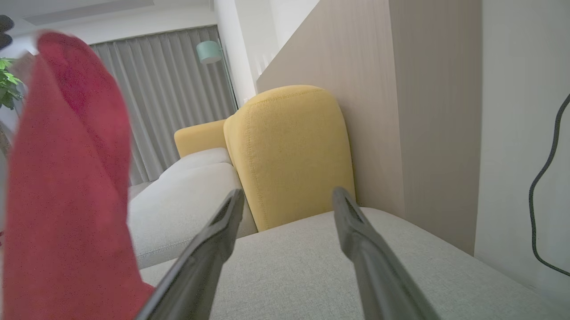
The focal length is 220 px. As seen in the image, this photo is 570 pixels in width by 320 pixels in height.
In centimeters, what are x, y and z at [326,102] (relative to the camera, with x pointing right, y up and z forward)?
(10.8, 19.8, 57.5)

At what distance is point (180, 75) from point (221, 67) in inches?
25.08

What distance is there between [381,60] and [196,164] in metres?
1.53

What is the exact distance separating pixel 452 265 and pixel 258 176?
0.43m

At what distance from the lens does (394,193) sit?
21.00 inches

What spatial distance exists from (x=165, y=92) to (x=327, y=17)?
3443mm

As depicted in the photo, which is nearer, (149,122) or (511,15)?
(511,15)

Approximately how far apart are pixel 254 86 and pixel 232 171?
878 mm

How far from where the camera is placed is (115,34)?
2930 millimetres

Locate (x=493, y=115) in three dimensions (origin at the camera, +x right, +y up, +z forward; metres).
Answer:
(0.487, 0.148, 0.496)

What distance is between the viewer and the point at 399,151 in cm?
48.1

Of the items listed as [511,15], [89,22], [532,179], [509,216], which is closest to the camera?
[511,15]

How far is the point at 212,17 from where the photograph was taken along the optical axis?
321.8 cm

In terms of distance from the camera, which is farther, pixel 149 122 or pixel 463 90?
pixel 149 122

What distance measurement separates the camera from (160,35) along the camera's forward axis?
123.61 inches

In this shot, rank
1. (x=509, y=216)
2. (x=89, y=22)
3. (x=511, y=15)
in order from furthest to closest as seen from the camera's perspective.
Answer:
(x=89, y=22)
(x=509, y=216)
(x=511, y=15)

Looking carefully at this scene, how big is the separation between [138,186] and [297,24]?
318.9cm

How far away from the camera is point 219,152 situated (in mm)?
2236

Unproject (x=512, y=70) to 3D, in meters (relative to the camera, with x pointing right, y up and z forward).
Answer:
(0.479, 0.228, 0.437)

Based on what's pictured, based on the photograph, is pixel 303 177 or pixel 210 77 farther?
pixel 210 77

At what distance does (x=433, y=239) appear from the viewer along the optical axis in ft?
1.20

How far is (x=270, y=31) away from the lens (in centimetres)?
172.7

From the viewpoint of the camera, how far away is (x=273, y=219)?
1.988ft
